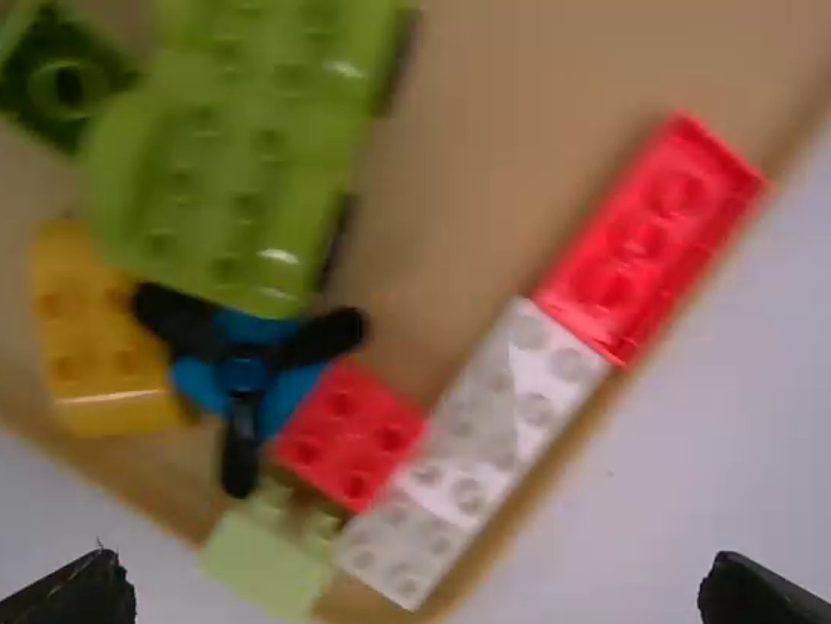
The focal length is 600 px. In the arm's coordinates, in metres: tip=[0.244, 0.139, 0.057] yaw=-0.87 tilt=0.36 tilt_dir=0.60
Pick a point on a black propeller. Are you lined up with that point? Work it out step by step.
Black propeller: at (244, 375)
Where the gripper would land: (402, 473)
Error right in the picture ≈ -0.039 m
Error up in the picture ≈ 0.028 m
Picture right, in the arm's axes = (cos(yaw), sin(yaw)) = (cos(-0.87), sin(-0.87)) = (0.645, -0.764)
Picture up, in the arm's axes = (-sin(yaw), cos(yaw)) = (0.764, 0.645)
Move = error right × picture right + error up × picture up = -0.039 × (0.645, -0.764) + 0.028 × (0.764, 0.645) = (-0.004, 0.048) m
Goal = tip + move = (0.244, 0.139) + (-0.004, 0.048) = (0.240, 0.187) m
Distance to move = √((-0.004)² + 0.048²) = 0.048 m
Lined up (within 0.02 m)? 0.048 ≥ 0.02, so no
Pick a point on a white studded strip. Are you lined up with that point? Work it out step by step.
White studded strip: at (464, 440)
Where the gripper would land: (402, 473)
Error right in the picture ≈ 0.018 m
Error up in the picture ≈ 0.007 m
Picture right, in the arm's axes = (cos(yaw), sin(yaw)) = (cos(-0.87), sin(-0.87)) = (0.645, -0.764)
Picture up, in the arm's axes = (-sin(yaw), cos(yaw)) = (0.764, 0.645)
Move = error right × picture right + error up × picture up = 0.018 × (0.645, -0.764) + 0.007 × (0.764, 0.645) = (0.017, -0.009) m
Goal = tip + move = (0.244, 0.139) + (0.017, -0.009) = (0.261, 0.130) m
Distance to move = √(0.017² + (-0.009)²) = 0.019 m
Lined up (within 0.02 m)? 0.019 < 0.02, so yes
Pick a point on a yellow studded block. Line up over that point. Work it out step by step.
Yellow studded block: at (98, 343)
Where the gripper would land: (402, 473)
Error right in the picture ≈ -0.078 m
Error up in the picture ≈ 0.037 m
Picture right, in the arm's axes = (cos(yaw), sin(yaw)) = (cos(-0.87), sin(-0.87)) = (0.645, -0.764)
Picture up, in the arm's axes = (-sin(yaw), cos(yaw)) = (0.764, 0.645)
Move = error right × picture right + error up × picture up = -0.078 × (0.645, -0.764) + 0.037 × (0.764, 0.645) = (-0.022, 0.083) m
Goal = tip + move = (0.244, 0.139) + (-0.022, 0.083) = (0.222, 0.222) m
Distance to move = √((-0.022)² + 0.083²) = 0.086 m
Lined up already (within 0.02 m)? 0.086 ≥ 0.02, so no
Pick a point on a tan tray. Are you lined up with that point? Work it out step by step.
Tan tray: at (805, 93)
Where the gripper would land: (402, 473)
Error right in the picture ≈ 0.119 m
Error up in the picture ≈ 0.105 m
Picture right, in the arm's axes = (cos(yaw), sin(yaw)) = (cos(-0.87), sin(-0.87)) = (0.645, -0.764)
Picture up, in the arm's axes = (-sin(yaw), cos(yaw)) = (0.764, 0.645)
Move = error right × picture right + error up × picture up = 0.119 × (0.645, -0.764) + 0.105 × (0.764, 0.645) = (0.157, -0.023) m
Goal = tip + move = (0.244, 0.139) + (0.157, -0.023) = (0.401, 0.116) m
Distance to move = √(0.157² + (-0.023)²) = 0.159 m
Lined up (within 0.02 m)? 0.159 ≥ 0.02, so no
